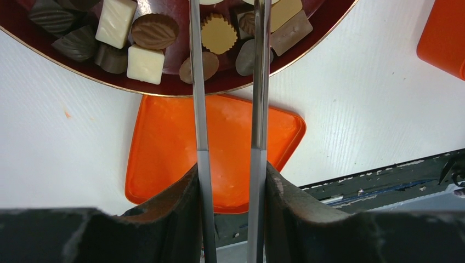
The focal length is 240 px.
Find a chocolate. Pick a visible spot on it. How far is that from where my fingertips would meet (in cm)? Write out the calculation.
Where the fingertips would meet: pixel (233, 162), depth ≈ 14.9 cm
Chocolate: pixel (156, 27), depth ≈ 17.8 cm
Ahead = object depth - fingertip depth = 17.8 - 14.9 = 2.9 cm
Right of the fingertips ≈ -5.9 cm
Down from the fingertips ≈ -9.8 cm
Distance = √(ahead² + right² + down²) = √(2.9² + (-5.9)² + (-9.8)²) = 11.8 cm
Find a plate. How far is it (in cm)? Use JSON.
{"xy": [325, 11], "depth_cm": 19.6}
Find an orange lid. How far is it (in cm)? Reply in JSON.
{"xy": [163, 147], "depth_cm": 26.9}
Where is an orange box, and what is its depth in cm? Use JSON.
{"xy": [441, 44], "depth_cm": 22.2}
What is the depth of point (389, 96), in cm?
28.6
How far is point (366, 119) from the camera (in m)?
0.304
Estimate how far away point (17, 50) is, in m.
0.188
